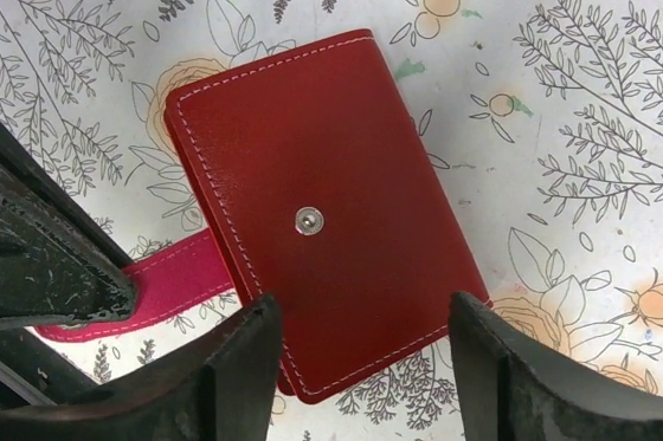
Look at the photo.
<question>Is the 12 cm opening of the gripper wide enough for the red cover at pixel (290, 128)? Return a boolean.</question>
<answer>True</answer>
<question>Looking through the camera, how would the red cover at pixel (290, 128) have to move, left/right, up/down and forward/back, to end up at the metal snap at pixel (308, 216)? Roughly is fine.</question>
<answer>Right by 1 cm, then down by 3 cm, then back by 0 cm.</answer>
